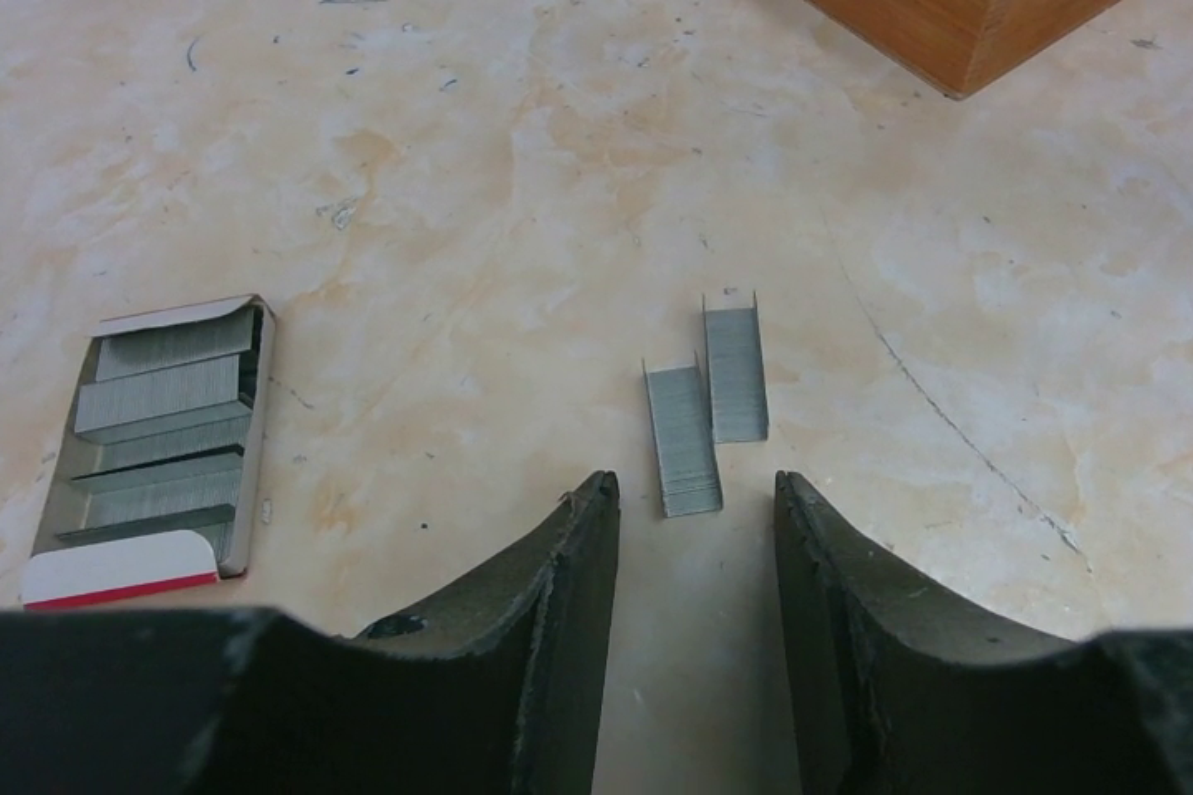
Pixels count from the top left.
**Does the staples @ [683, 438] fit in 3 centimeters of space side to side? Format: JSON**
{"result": true}

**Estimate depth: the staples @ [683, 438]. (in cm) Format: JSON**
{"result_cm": 16.1}

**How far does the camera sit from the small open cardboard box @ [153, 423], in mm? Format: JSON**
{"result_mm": 160}

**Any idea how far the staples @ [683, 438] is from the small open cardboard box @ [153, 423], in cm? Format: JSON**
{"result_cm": 12.0}

